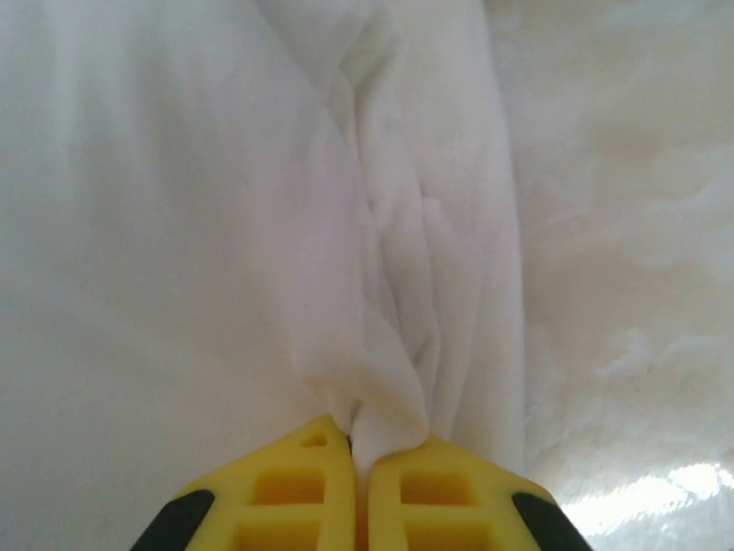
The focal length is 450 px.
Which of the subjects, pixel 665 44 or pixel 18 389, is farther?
pixel 18 389

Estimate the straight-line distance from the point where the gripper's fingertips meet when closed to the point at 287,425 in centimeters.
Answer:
2.4

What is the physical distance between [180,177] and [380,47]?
0.06 m

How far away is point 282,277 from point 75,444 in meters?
0.07

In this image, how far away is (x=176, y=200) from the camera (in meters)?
0.11

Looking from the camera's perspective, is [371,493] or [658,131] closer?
[371,493]

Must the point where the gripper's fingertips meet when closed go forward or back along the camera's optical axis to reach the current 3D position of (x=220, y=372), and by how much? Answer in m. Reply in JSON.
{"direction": "forward", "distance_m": 0.019}

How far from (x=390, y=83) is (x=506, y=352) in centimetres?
6.5

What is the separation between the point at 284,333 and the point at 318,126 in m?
0.05

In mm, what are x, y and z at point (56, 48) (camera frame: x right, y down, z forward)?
(-78, -60, 116)

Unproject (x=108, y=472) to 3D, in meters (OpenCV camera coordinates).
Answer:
(-0.066, 0.051, 0.118)

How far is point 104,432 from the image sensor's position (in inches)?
4.64

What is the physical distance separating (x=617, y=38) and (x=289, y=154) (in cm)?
7.5

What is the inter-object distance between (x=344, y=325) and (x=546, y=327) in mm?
44

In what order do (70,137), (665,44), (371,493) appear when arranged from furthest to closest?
(70,137)
(665,44)
(371,493)

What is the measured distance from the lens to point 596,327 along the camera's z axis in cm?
9.7

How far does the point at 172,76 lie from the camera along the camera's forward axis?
0.11 metres

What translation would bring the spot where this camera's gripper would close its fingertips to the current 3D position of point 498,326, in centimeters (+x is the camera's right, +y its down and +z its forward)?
(2.9, -2.4, 0.4)

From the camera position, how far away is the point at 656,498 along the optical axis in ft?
0.32

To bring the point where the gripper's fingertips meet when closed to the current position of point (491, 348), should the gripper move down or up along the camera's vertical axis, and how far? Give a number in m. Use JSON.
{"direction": "up", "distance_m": 0.019}

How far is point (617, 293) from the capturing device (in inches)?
3.79

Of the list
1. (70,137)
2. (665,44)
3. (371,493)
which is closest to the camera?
(371,493)

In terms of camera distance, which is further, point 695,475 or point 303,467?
point 695,475

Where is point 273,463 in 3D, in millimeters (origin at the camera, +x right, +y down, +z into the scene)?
(-14, 30, 73)

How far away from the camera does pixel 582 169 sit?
0.10 m

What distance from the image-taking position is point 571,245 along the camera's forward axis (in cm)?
9.8

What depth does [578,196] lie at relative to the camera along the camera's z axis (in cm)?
9.7
